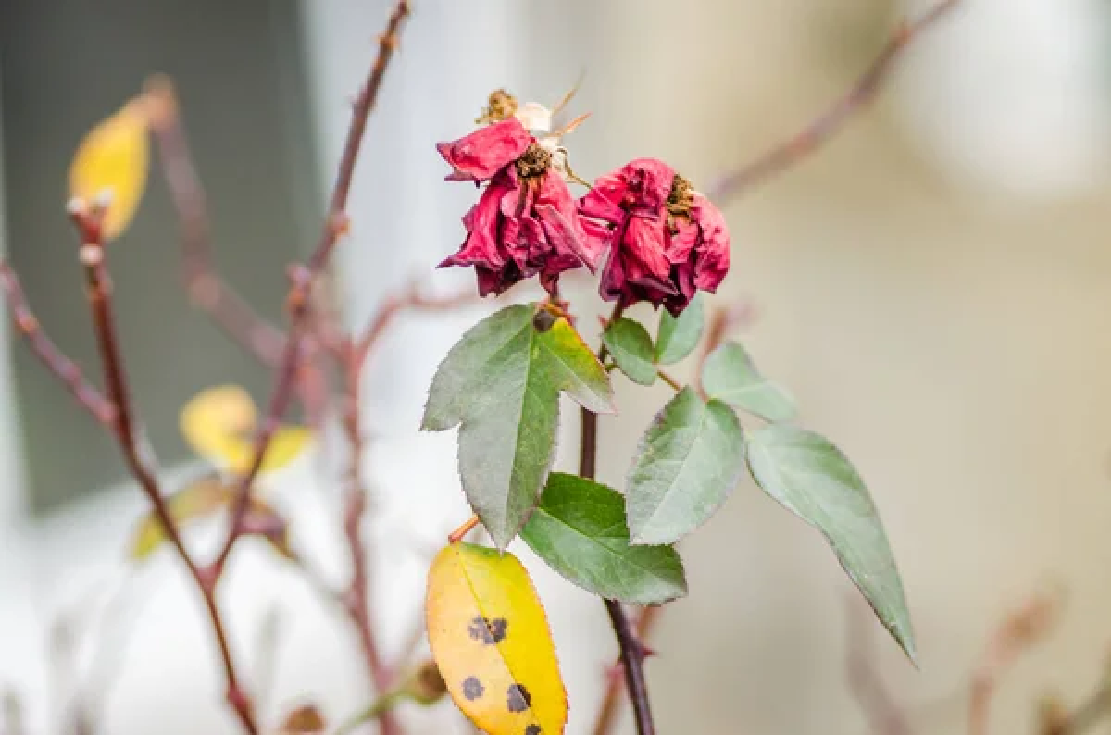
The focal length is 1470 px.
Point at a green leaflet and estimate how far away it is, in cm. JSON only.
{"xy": [511, 408], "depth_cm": 28.9}
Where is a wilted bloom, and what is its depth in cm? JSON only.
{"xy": [515, 206], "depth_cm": 28.5}
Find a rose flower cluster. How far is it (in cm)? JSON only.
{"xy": [586, 228], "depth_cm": 29.4}
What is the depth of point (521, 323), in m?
0.298
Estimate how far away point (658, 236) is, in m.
0.289
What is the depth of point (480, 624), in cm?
29.9
